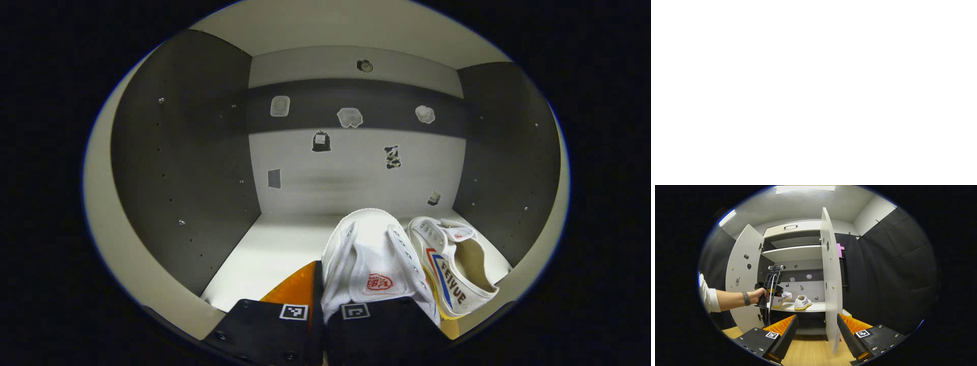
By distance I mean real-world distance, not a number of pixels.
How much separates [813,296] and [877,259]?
926 mm

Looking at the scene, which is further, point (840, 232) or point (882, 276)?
point (840, 232)

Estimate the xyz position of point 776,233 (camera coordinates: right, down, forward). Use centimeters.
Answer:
(-34.6, -42.9, 52.5)

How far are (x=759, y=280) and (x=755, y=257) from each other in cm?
19.8

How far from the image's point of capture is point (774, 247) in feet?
2.383

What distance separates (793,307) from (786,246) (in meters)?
0.681

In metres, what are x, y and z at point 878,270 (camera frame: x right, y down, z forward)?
(0.767, -0.092, 0.771)

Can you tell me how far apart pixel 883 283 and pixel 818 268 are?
0.785m

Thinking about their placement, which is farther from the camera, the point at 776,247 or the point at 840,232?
the point at 840,232

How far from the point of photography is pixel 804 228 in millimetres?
535

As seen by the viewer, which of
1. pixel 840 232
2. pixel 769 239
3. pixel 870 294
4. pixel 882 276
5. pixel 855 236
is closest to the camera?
pixel 769 239

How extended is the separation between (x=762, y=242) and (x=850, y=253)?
106.5 cm

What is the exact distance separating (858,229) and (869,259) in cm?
136.7

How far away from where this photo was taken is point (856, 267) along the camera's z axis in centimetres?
97.6

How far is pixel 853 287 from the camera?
3.045ft

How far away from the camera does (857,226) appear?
1541 millimetres

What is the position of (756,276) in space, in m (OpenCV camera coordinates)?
(-0.429, -0.004, 0.460)

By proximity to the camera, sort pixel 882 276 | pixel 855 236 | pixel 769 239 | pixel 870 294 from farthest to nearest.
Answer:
1. pixel 855 236
2. pixel 870 294
3. pixel 882 276
4. pixel 769 239

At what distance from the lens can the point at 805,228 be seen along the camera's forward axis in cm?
53.2

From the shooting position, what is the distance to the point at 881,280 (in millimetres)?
728

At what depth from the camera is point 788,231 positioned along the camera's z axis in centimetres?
52.6

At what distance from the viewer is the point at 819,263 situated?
76.8cm

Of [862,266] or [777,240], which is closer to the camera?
[777,240]
